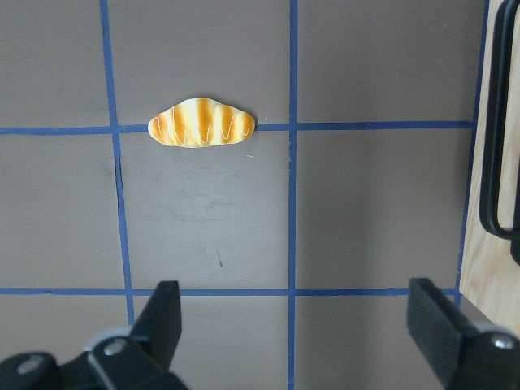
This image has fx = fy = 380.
**Question:** how much distance between gripper fingers and the bread roll at pixel (201, 122)
I need it in centimeters.
**Answer:** about 35.1 centimetres

